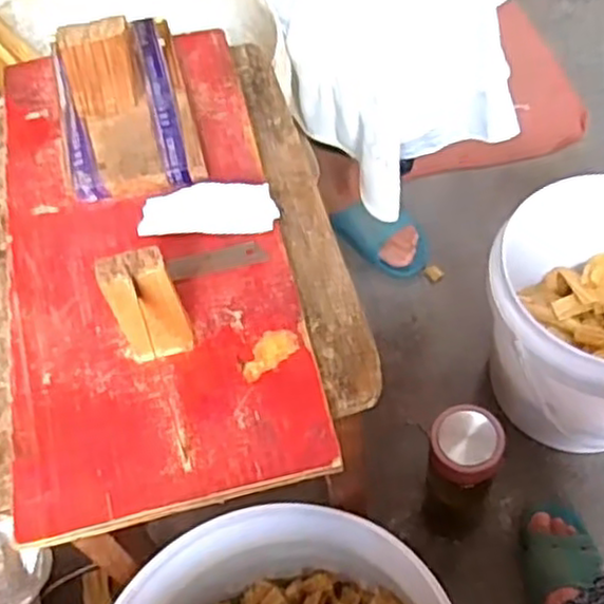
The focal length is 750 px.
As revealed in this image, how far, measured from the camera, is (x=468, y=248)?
102.9 centimetres

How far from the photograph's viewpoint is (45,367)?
1.478 feet

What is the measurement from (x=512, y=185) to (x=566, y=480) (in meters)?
0.458

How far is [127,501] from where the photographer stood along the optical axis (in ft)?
1.310

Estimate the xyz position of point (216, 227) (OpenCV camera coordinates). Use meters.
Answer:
(-0.052, -0.047, 0.490)

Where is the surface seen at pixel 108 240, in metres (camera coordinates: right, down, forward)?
(-0.121, -0.039, 0.498)

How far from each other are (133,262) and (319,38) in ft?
1.424

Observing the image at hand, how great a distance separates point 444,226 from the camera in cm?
103.4

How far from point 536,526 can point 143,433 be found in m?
0.525

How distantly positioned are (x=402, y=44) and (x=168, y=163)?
1.049 feet

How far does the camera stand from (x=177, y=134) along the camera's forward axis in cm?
52.1

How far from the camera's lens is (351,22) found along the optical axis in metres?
0.723

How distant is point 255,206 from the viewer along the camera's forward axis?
49.1 centimetres

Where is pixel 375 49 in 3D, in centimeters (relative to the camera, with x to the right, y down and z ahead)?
(7.4, -24.5, 72.8)

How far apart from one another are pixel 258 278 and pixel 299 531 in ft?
0.773

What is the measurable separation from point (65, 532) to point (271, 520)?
22.9cm

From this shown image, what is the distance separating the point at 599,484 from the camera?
0.823 meters

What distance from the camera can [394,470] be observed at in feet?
2.837
